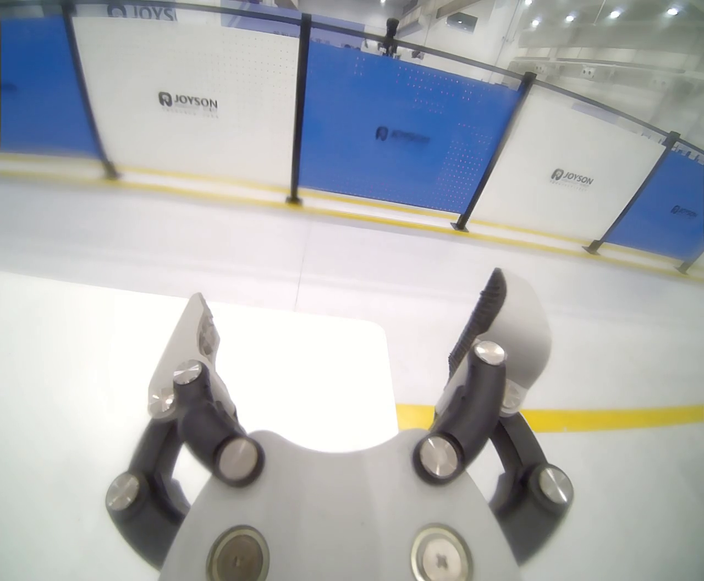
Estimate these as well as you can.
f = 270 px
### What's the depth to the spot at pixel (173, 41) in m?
It's roughly 1.5 meters from the lens.

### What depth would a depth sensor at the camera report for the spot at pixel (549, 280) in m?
The camera is 1.9 meters from the spot at pixel (549, 280).

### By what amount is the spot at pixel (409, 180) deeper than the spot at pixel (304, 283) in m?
Close to 0.6 meters.

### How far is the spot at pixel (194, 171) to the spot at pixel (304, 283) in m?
The distance is about 1.4 meters.

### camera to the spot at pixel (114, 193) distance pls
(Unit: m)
Close to 1.8 meters.

